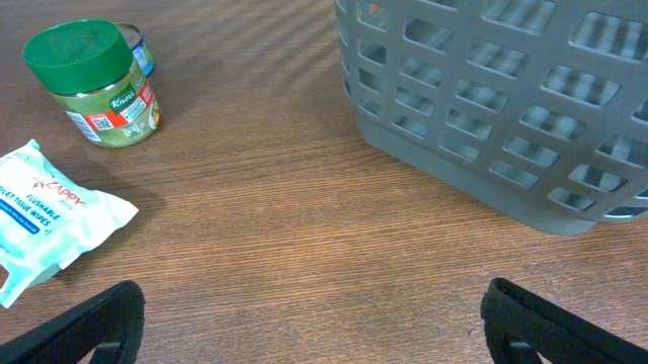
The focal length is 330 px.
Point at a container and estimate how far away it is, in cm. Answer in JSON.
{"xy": [77, 56], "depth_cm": 23.1}
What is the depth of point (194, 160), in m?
0.278
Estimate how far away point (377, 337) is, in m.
0.192
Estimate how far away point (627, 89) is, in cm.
13.0
